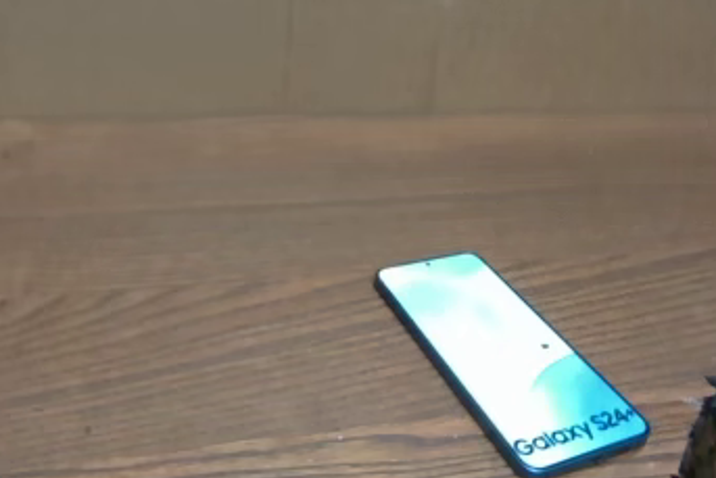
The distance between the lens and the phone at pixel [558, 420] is 322 mm.
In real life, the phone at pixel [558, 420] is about 155 mm long.
